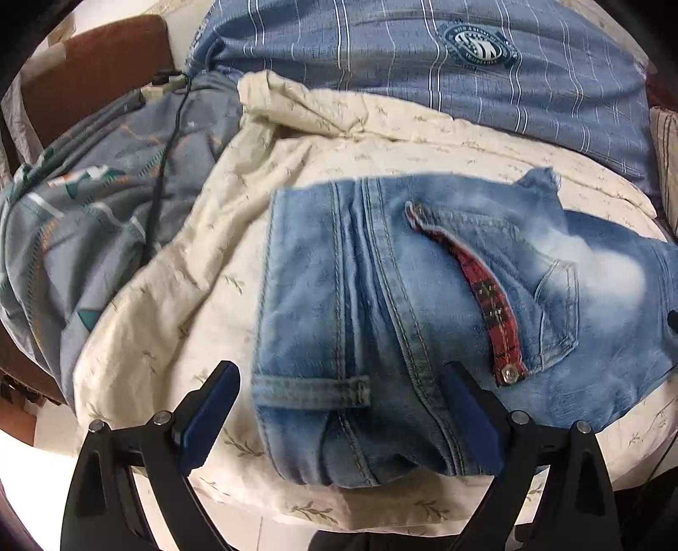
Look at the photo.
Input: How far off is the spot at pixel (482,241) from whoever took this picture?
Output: 14.9 centimetres
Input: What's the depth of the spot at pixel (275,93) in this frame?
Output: 26.8 centimetres
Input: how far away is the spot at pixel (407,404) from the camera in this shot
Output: 10.1 centimetres
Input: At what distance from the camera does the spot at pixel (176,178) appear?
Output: 22.0 centimetres
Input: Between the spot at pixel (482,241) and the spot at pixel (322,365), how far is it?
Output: 12.7 centimetres
